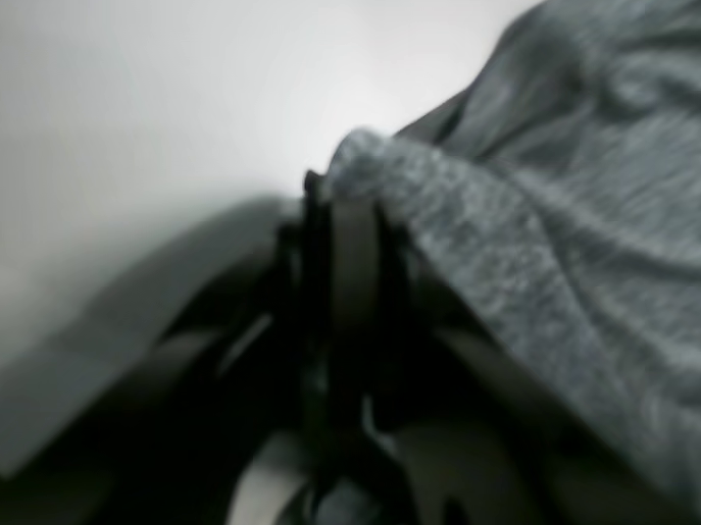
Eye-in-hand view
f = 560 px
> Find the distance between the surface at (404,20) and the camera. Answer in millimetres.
around 212 mm
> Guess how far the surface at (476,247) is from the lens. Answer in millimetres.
around 193 mm
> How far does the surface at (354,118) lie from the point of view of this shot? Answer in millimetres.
around 198 mm
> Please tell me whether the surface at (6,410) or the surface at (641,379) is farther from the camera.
the surface at (641,379)
